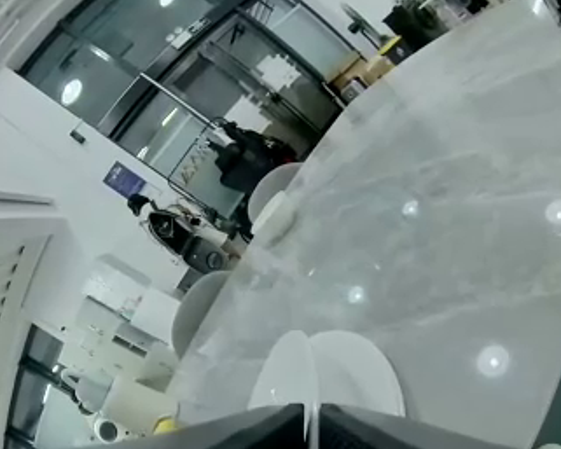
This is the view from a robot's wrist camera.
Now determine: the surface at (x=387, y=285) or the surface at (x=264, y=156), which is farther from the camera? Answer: surface at (x=264, y=156)
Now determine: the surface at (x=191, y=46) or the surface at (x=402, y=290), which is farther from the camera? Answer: surface at (x=191, y=46)
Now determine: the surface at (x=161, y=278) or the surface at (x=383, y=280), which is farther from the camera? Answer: surface at (x=161, y=278)
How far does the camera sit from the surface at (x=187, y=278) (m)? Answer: 3.02
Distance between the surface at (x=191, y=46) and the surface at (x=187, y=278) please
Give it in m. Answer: 3.18
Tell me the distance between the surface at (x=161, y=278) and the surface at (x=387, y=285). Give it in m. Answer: 3.34
